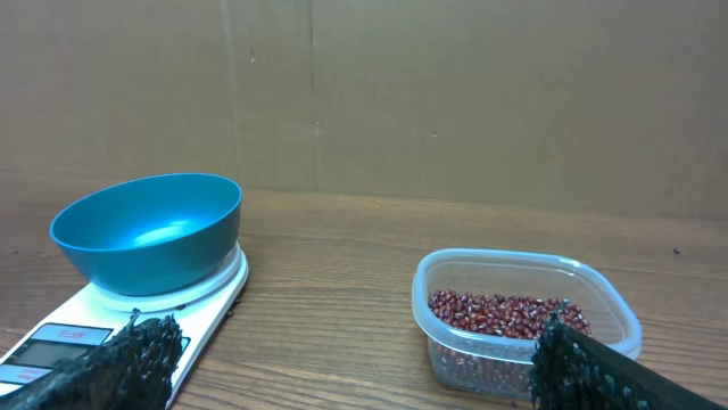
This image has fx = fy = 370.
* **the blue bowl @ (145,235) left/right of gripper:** left
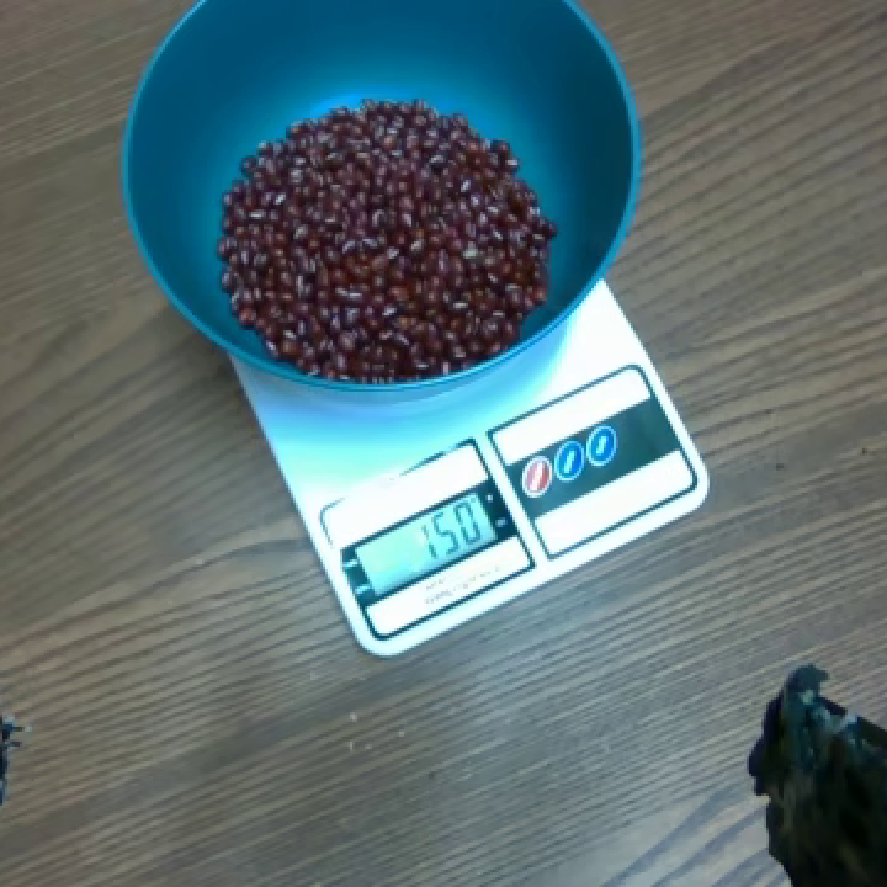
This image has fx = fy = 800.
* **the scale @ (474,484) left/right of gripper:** right
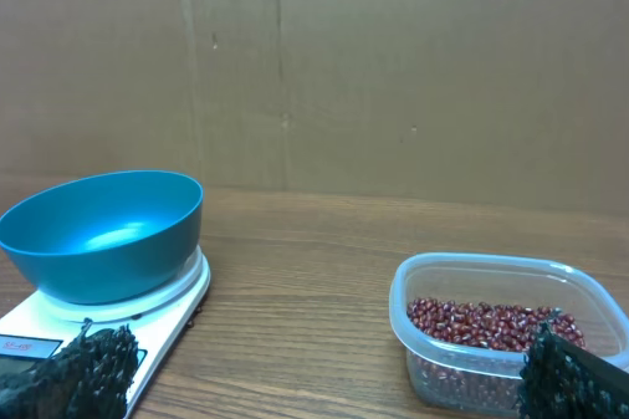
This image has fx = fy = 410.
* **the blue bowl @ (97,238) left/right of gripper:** left
